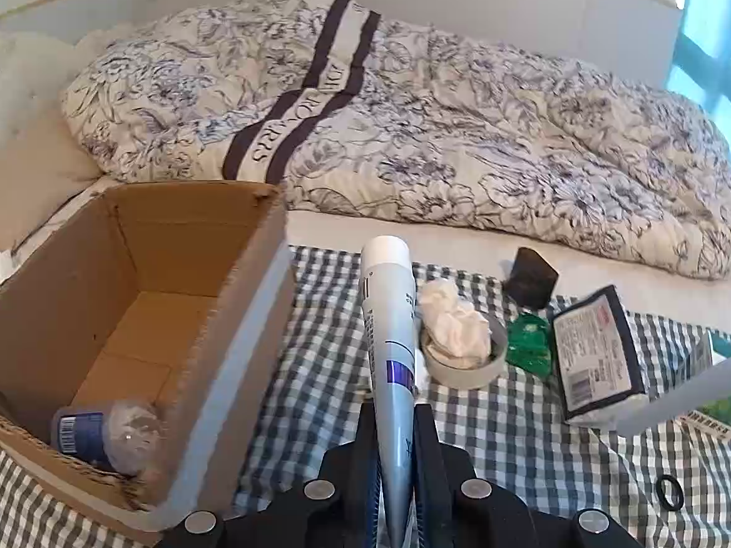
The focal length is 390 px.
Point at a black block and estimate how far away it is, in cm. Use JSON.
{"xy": [530, 278], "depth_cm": 42.4}
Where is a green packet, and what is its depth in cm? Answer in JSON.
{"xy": [530, 343], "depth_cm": 37.3}
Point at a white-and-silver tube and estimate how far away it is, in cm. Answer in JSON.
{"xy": [386, 328], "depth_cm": 11.5}
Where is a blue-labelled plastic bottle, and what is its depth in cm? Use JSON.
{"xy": [107, 434], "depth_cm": 21.7}
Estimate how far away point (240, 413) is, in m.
0.240
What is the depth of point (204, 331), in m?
0.192
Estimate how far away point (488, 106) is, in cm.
68.7
